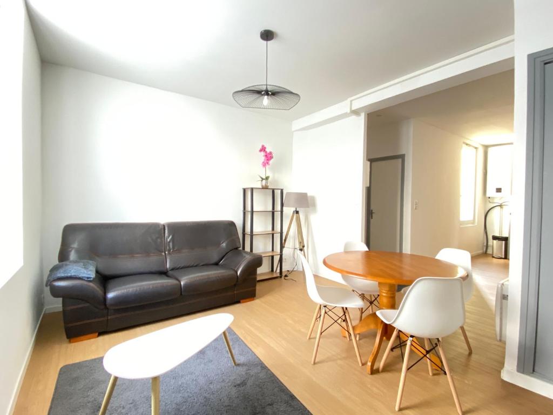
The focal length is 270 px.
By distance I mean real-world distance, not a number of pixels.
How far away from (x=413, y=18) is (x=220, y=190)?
9.96ft

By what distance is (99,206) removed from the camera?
314 centimetres

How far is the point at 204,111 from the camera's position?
3900 millimetres

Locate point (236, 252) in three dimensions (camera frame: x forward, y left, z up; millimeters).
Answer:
(3553, 532, -604)

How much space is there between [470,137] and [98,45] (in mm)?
6779

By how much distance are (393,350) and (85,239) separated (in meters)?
3.19

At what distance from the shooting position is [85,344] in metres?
2.29

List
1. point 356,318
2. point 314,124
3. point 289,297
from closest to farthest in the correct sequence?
point 356,318 < point 289,297 < point 314,124

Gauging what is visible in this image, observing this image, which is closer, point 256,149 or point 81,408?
point 81,408

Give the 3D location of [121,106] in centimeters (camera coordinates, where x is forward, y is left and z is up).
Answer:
(326, 191, 124)

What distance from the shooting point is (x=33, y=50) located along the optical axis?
2.36 m

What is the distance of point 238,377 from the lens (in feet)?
6.11

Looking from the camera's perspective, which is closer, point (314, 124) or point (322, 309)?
point (322, 309)

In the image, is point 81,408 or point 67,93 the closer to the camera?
point 81,408

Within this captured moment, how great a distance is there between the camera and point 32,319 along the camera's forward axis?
2.26 m

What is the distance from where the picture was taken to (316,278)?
14.6 ft

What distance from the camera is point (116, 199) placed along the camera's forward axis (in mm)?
3242

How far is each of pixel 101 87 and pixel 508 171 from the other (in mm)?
7936

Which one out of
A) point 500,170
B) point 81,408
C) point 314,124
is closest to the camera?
point 81,408

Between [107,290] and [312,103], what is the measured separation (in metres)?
3.44

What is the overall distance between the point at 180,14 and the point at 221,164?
7.14ft

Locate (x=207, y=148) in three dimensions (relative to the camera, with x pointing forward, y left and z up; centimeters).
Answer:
(395, 102, 87)

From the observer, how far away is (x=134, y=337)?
2432 mm
